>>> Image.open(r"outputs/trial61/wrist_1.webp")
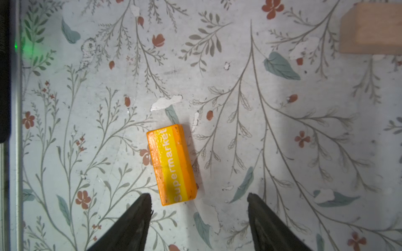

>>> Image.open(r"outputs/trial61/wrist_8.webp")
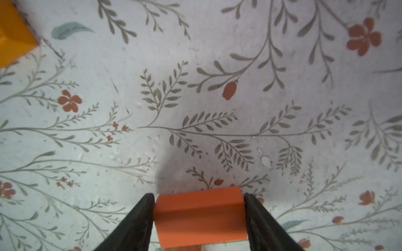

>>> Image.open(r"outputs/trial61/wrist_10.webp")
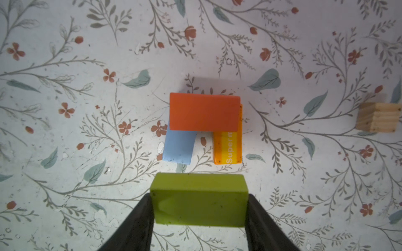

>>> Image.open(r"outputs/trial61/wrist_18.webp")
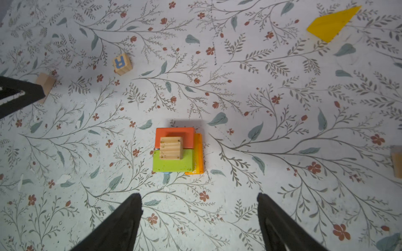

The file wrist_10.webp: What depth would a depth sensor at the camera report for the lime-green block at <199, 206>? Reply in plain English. 8.6 cm, roughly.
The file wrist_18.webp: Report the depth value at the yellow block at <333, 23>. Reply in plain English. The yellow block at <333, 23> sits about 20.9 cm away.
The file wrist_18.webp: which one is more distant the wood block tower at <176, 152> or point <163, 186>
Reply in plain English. I'd go with point <163, 186>.
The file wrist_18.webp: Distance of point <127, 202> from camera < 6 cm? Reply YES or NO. NO
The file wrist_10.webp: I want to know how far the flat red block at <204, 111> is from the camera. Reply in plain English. Roughly 11.8 cm.
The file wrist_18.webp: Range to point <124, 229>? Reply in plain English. Point <124, 229> sits about 7.7 cm away.
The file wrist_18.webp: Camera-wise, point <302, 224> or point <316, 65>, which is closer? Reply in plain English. Point <302, 224> is in front.
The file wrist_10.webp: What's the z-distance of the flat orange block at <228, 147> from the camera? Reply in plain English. I'd say 14.1 cm.
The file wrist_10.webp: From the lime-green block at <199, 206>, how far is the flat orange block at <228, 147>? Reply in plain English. 6.6 cm or so.
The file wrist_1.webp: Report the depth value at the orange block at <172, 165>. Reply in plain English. Its depth is about 11.3 cm.
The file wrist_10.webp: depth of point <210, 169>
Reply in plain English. That's 15.9 cm.
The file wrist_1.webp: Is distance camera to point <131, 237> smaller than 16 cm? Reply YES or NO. YES
